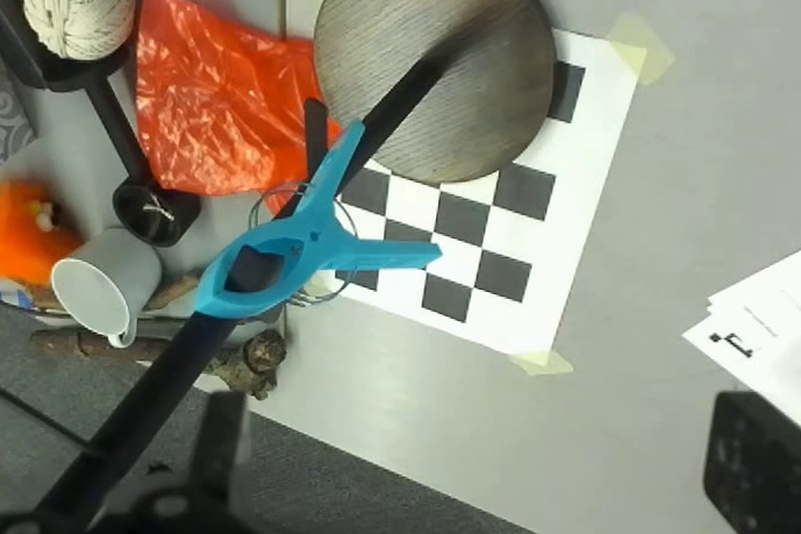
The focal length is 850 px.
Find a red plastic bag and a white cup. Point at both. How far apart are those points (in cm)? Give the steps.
Red plastic bag: pixel (226, 79), depth ~ 64.9 cm
White cup: pixel (106, 277), depth ~ 79.5 cm
Gap in the image plane ~ 19.2 cm
Depth gap = 79.5 - 64.9 = 14.6 cm
Straight-line distance = sqrt(gap in the image plane**2 + depth gap**2) = sqrt(19.2**2 + 14.6**2) = 24.1 cm
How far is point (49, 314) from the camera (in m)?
0.971
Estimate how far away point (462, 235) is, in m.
0.668
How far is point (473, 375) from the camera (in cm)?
75.9
